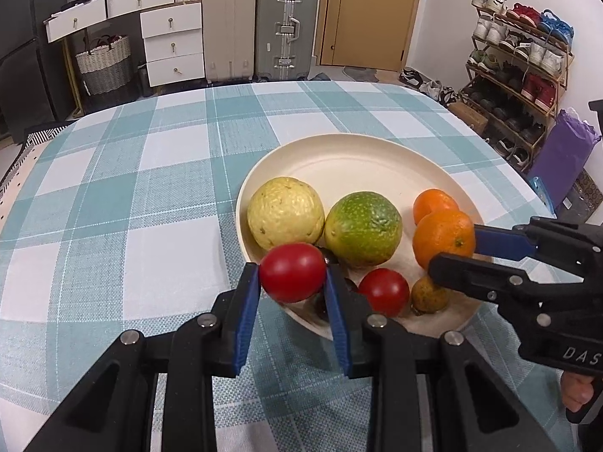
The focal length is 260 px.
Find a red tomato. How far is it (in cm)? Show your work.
Pixel: (293, 271)
Edges: (285, 244), (300, 300)
Apparent span = √((300 - 285)² + (300 - 244)²) = 58 px
Actual span ≈ 2.6 cm
Depth = focal length × actual span / apparent span = 260 × 2.6 / 58 = 11.7 cm
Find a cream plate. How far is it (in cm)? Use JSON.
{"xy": [337, 165], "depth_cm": 23.5}
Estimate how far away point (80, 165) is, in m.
0.225
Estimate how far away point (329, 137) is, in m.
0.236
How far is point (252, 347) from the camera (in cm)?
13.0
